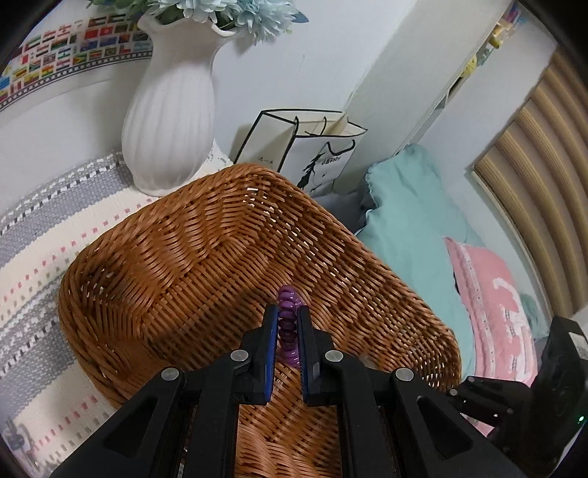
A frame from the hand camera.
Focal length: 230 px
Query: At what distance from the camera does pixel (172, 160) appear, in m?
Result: Close to 0.162 m.
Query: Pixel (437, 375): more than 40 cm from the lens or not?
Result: Nope
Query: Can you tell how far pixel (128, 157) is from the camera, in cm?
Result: Looks like 15.1 cm.
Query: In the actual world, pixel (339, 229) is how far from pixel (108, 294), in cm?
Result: Looks like 17.3 cm.
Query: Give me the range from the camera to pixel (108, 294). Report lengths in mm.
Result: The depth is 100 mm.
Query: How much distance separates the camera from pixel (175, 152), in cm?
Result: Roughly 15.7 cm from the viewpoint.
